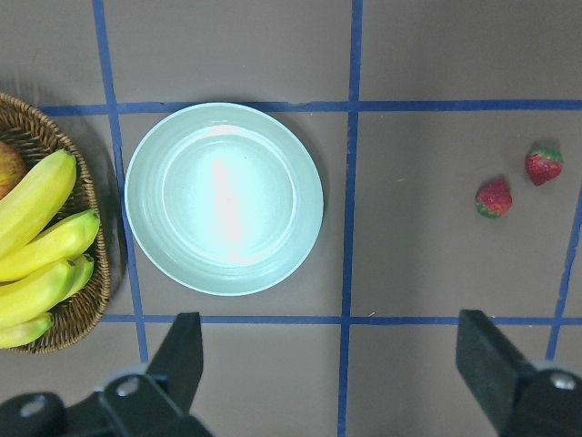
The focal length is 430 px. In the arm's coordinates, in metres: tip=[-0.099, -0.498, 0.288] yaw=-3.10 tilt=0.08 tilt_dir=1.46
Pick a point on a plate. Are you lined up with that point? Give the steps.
Plate: pixel (225, 193)
Spot straight below the gripper: (319, 180)
Error right in the picture ≈ -0.096 m
Error up in the picture ≈ -0.015 m
Picture right, in the arm's axes = (cos(yaw), sin(yaw)) = (cos(-3.10), sin(-3.10)) = (-0.999, -0.042)
Picture up, in the arm's axes = (-sin(yaw), cos(yaw)) = (0.042, -0.999)
Move = error right × picture right + error up × picture up = -0.096 × (-0.999, -0.042) + (-0.015) × (0.042, -0.999) = (0.095, 0.019) m
New position = tip + move = (-0.099, -0.498) + (0.095, 0.019) = (-0.004, -0.479) m
Length of the move = √(0.095² + 0.019²) = 0.097 m
Lined up (within 0.02 m)? 0.097 ≥ 0.02, so no
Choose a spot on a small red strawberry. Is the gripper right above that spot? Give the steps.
Small red strawberry: pixel (544, 163)
Spot straight below the gripper: (319, 180)
Error right in the picture ≈ 0.213 m
Error up in the picture ≈ 0.013 m
Picture right, in the arm's axes = (cos(yaw), sin(yaw)) = (cos(-3.10), sin(-3.10)) = (-0.999, -0.042)
Picture up, in the arm's axes = (-sin(yaw), cos(yaw)) = (0.042, -0.999)
Move = error right × picture right + error up × picture up = 0.213 × (-0.999, -0.042) + 0.013 × (0.042, -0.999) = (-0.212, -0.022) m
New position = tip + move = (-0.099, -0.498) + (-0.212, -0.022) = (-0.311, -0.520) m
Length of the move = √((-0.212)² + (-0.022)²) = 0.213 m
Lined up (within 0.02 m)? 0.213 ≥ 0.02, so no
